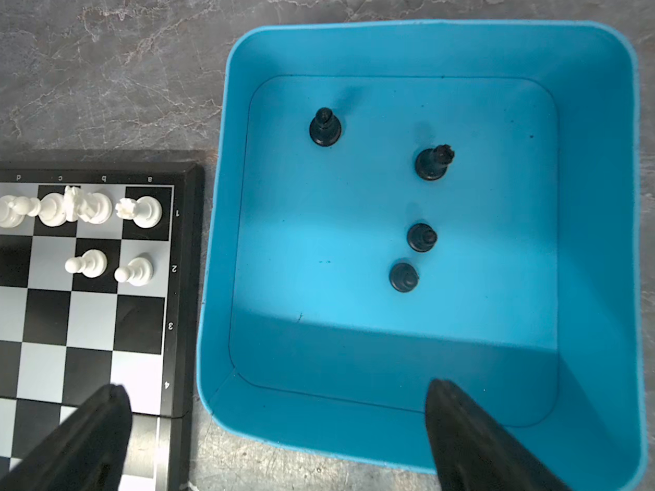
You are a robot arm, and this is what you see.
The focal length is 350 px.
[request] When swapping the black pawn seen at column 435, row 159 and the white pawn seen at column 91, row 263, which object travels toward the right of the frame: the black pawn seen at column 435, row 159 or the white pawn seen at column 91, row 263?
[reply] the white pawn
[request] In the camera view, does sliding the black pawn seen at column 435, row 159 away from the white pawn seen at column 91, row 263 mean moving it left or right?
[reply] right
